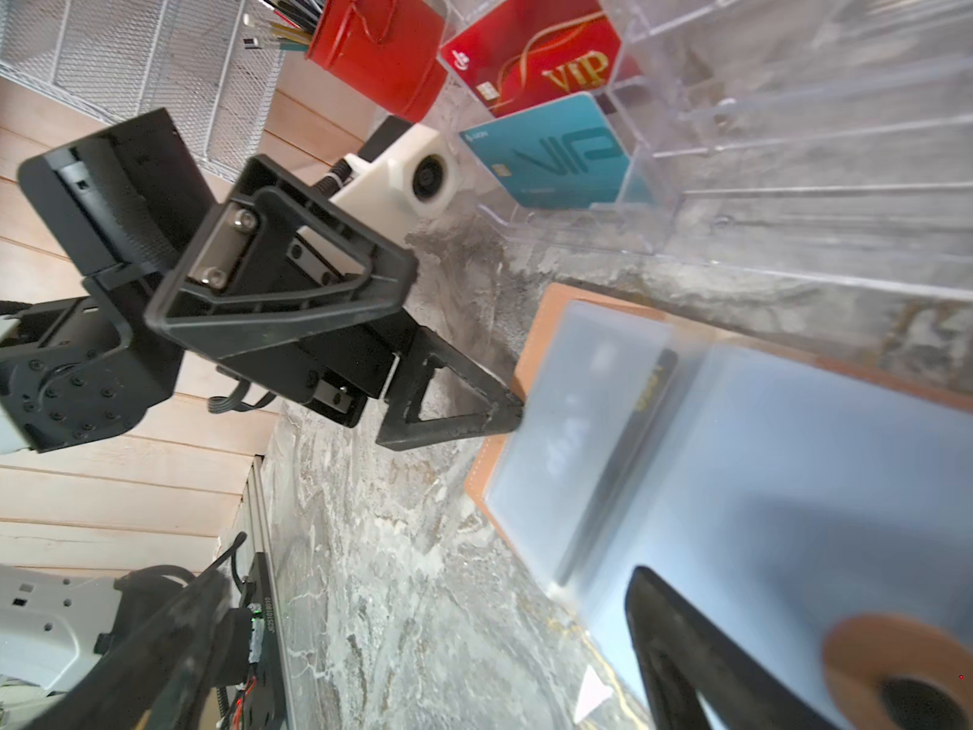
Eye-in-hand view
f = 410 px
Is the red card beyond where the jaws end up after a 300mm advance along their pointing direction?
no
State the up/down offset of the red pen cup from the gripper's pointing line in the end effector's frame. Answer in mm.
165mm up
How far forward along the gripper's axis does the red pen cup sit relative to the gripper's fingertips, in mm?
385mm
For the red card, give the up-or-down offset from the gripper's boresight in the wrist image. Answer in mm.
117mm up
By how much, and which way, is the red pen cup off to the side of the gripper, in mm?
50mm left
